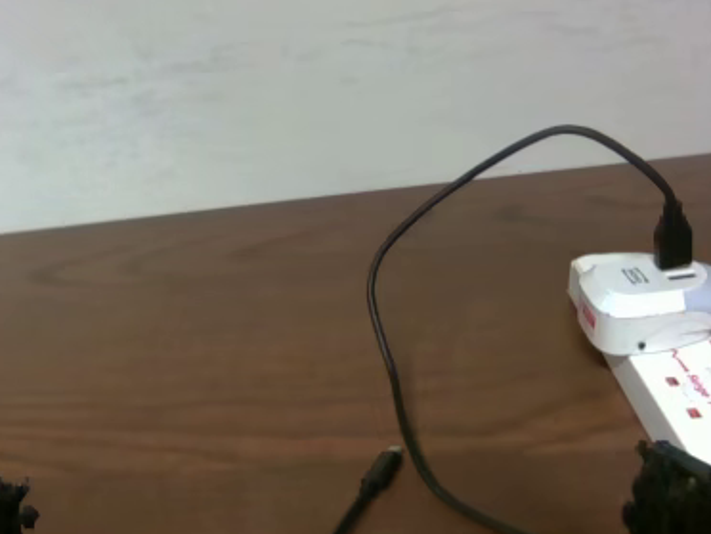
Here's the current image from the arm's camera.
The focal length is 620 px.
| estimated depth of the spot at (312, 154) (cm) | 59.8 |
| estimated depth of the spot at (646, 312) (cm) | 32.1 |
| estimated depth of the spot at (117, 8) (cm) | 53.2 |
| estimated depth of the spot at (513, 2) (cm) | 53.9 |
| estimated depth of the spot at (513, 402) (cm) | 34.4 |
